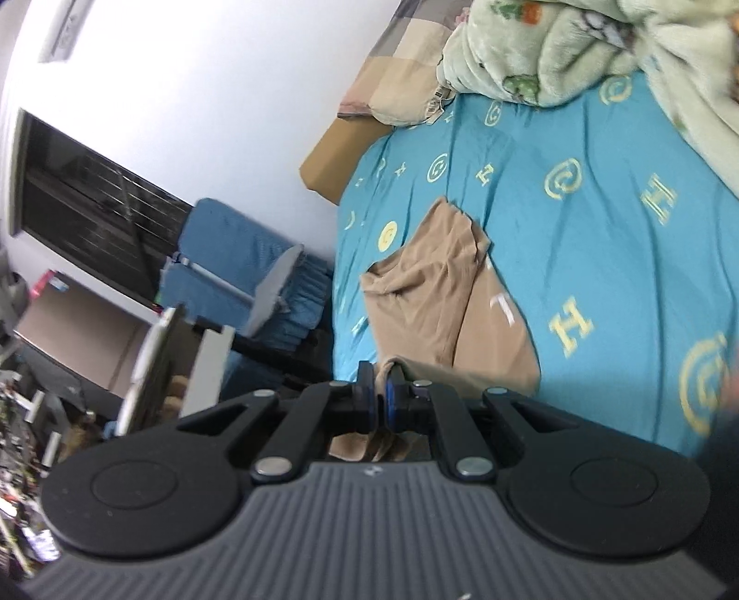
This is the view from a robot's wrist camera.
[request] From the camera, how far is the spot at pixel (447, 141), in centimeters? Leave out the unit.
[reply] 74.7
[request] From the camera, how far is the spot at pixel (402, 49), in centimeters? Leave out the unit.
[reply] 91.4
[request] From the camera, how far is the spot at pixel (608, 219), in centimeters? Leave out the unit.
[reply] 32.7
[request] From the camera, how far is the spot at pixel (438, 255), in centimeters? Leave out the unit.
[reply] 53.0
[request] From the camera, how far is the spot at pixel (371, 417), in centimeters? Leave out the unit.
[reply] 9.4
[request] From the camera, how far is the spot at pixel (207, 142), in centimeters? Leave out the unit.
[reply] 126.5
